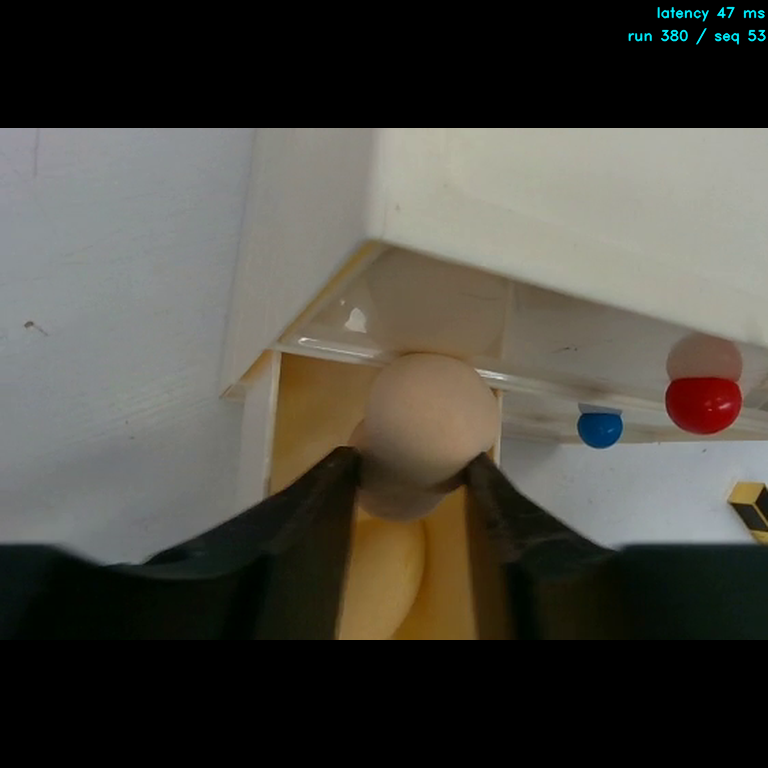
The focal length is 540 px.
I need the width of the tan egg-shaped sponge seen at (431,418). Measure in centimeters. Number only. 3.6
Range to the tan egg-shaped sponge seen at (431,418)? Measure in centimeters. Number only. 13.3
